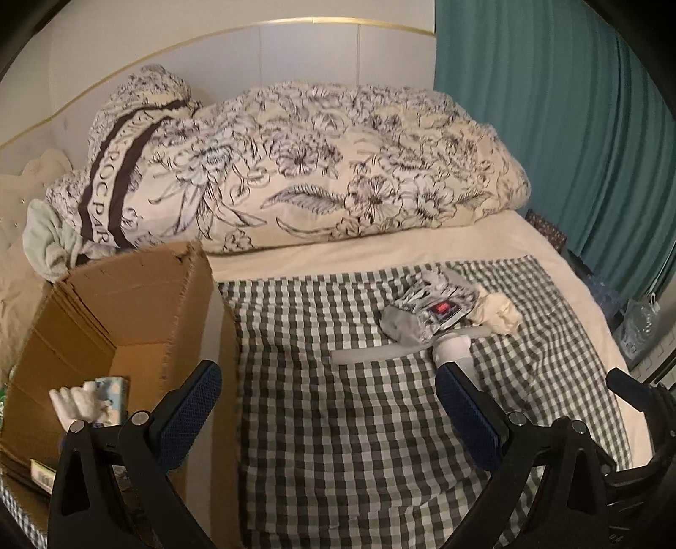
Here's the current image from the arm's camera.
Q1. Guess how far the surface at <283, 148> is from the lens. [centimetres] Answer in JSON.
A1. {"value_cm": 39.5}

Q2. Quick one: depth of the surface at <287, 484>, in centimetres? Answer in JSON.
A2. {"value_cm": 19.2}

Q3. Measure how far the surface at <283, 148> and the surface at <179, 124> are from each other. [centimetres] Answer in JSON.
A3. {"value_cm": 25.4}

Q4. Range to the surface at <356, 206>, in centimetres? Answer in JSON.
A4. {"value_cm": 41.7}

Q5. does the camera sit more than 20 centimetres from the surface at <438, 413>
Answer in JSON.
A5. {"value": true}

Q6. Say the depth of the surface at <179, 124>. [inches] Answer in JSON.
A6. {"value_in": 15.5}

